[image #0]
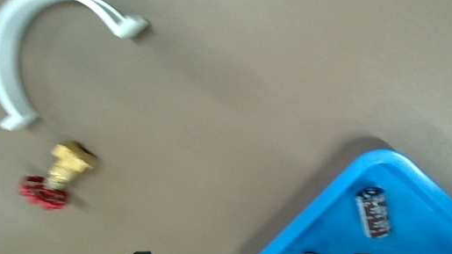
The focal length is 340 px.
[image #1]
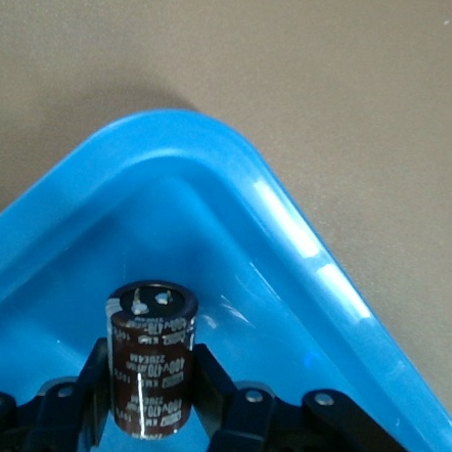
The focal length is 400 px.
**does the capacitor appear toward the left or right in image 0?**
Right.

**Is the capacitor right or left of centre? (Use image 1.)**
Left.

